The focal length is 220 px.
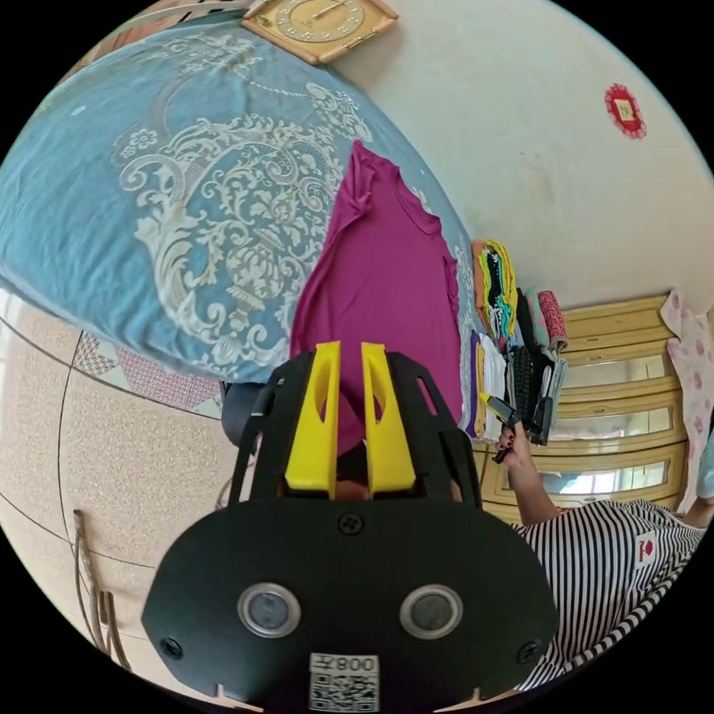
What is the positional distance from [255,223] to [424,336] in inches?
16.83

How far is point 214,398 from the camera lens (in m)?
0.69

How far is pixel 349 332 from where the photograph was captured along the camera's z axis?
34.7 cm

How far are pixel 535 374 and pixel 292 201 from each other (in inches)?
54.96

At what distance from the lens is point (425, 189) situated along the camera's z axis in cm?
71.1

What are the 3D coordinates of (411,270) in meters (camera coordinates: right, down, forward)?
(0.133, -0.209, 0.513)

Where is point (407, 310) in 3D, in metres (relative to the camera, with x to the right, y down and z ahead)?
(0.111, -0.102, 0.482)

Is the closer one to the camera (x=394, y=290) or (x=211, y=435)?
(x=394, y=290)

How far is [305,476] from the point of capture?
0.205 ft

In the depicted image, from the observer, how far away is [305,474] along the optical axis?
0.06 meters

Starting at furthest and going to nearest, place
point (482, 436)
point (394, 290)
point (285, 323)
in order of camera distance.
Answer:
point (482, 436)
point (394, 290)
point (285, 323)

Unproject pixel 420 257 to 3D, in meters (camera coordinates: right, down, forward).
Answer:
(0.171, -0.266, 0.557)

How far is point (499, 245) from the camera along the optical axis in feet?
3.16

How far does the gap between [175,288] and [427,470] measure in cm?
25.0

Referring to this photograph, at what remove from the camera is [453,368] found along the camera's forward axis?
0.66 metres

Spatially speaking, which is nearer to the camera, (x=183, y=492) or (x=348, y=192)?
(x=348, y=192)

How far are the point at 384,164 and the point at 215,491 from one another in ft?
3.90

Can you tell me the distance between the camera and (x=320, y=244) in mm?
326

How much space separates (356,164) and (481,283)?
34.07 inches

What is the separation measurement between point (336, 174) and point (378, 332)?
1.118ft

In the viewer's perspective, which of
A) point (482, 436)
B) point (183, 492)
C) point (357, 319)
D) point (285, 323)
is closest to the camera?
point (285, 323)

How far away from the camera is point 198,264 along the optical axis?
0.19 metres
